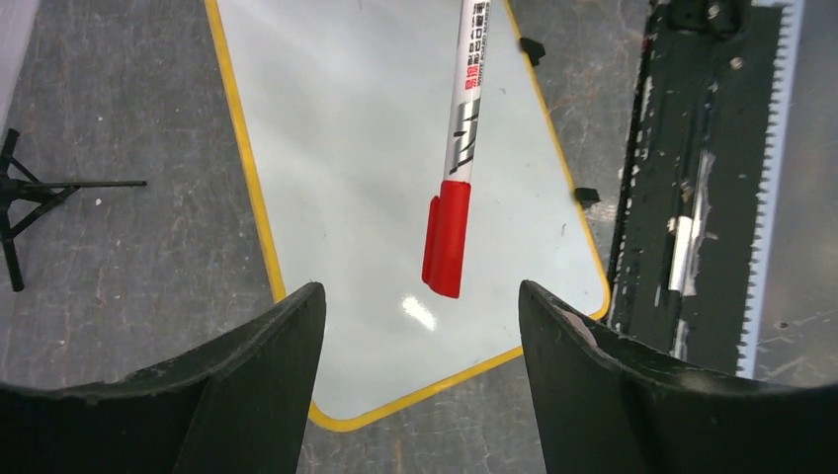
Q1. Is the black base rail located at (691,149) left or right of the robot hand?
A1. Right

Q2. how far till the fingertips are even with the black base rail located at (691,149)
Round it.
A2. 24 centimetres

